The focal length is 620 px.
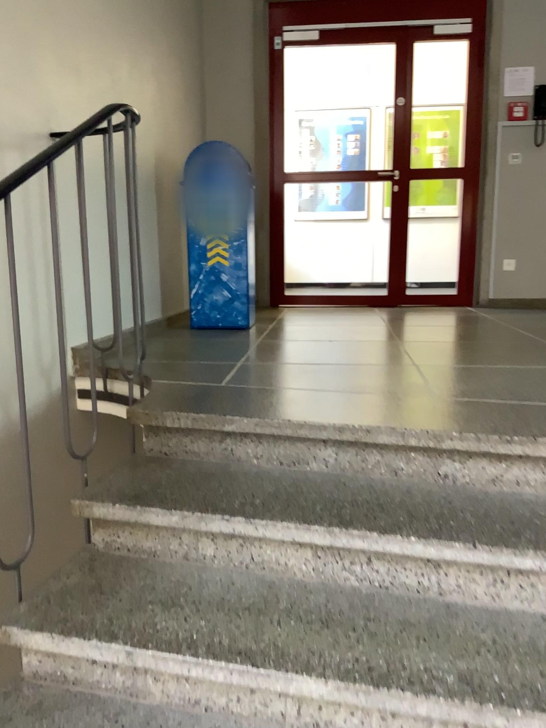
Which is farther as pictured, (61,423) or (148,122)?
(148,122)

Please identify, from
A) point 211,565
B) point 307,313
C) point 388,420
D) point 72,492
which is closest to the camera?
point 211,565

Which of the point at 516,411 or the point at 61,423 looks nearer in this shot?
the point at 516,411

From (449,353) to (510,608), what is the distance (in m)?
1.45

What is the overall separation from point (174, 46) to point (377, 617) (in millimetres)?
3877

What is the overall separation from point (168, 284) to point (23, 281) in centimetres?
228

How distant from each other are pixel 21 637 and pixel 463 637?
0.95 meters

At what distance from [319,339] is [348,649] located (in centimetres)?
200

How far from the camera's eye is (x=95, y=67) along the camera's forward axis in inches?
109

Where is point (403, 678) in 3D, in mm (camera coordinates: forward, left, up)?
(1179, -246, -593)

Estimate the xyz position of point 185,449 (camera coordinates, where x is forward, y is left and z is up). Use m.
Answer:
(1.89, 0.26, -0.26)

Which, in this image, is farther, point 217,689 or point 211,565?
point 211,565

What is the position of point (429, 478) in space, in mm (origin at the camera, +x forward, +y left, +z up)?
(1658, -416, -305)

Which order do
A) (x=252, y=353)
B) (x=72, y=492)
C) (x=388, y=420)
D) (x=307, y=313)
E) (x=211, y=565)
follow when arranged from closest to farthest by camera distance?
(x=211, y=565), (x=388, y=420), (x=72, y=492), (x=252, y=353), (x=307, y=313)

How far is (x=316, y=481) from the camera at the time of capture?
1689 millimetres

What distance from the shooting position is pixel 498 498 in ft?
5.11

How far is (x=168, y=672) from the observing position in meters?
1.30

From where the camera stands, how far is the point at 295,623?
135 centimetres

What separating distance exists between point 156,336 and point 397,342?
1269mm

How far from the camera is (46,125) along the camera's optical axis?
7.57 feet

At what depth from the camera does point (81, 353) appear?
2686 mm

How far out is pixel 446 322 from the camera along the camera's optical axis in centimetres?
372

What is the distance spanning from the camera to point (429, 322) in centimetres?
374
